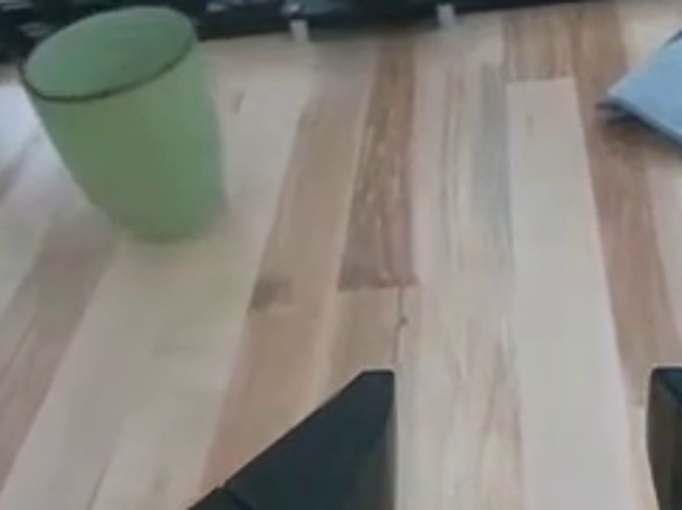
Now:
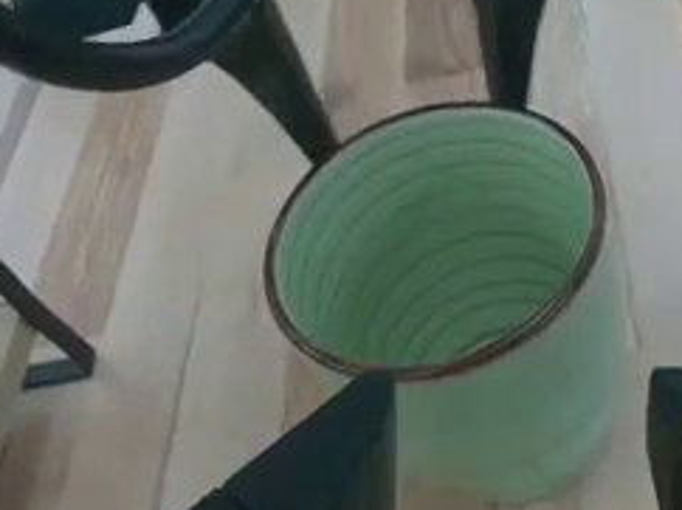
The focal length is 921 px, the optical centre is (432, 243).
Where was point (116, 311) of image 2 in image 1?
[15, 476]
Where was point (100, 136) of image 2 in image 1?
[29, 297]
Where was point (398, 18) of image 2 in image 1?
[341, 223]
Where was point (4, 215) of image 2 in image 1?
out of view
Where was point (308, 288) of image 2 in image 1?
hidden
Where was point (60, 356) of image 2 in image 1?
out of view
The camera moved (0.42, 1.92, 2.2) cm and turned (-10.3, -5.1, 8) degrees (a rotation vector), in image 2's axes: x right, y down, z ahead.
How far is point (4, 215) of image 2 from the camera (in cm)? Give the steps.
Match in image 1: out of view, so can't triangulate
Depth ≈ 46.1 cm
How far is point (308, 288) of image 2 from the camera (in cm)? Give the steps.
Match in image 1: hidden, so can't triangulate
Depth ≈ 24.8 cm
